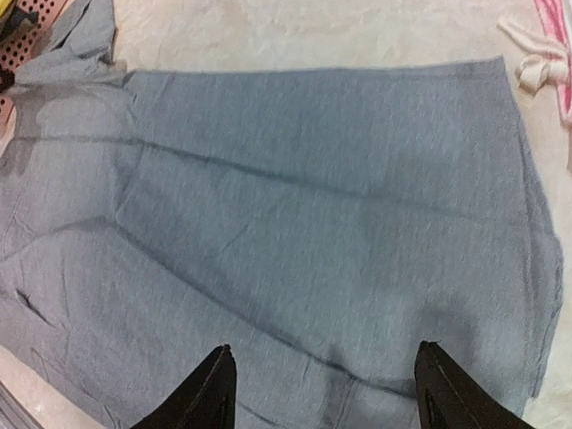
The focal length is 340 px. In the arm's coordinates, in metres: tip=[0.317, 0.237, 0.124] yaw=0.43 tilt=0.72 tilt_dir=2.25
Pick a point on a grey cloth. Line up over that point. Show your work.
Grey cloth: at (318, 221)
Going straight down, the gripper lands at: (365, 318)
Error right in the image ≈ -0.028 m
Error up in the image ≈ 0.062 m
Image right, in the arm's axes = (cos(yaw), sin(yaw)) = (cos(0.43), sin(0.43)) = (0.909, 0.417)
Image up, in the arm's axes = (-sin(yaw), cos(yaw)) = (-0.417, 0.909)
Move = error right · image right + error up · image up = -0.028 · (0.909, 0.417) + 0.062 · (-0.417, 0.909) = (-0.051, 0.045) m
Goal = tip + move = (0.317, 0.237) + (-0.051, 0.045) = (0.266, 0.282) m
Length of the move = √((-0.051)² + 0.045²) = 0.068 m
Lined up before moving (within 0.02 m)? 0.068 ≥ 0.02, so no
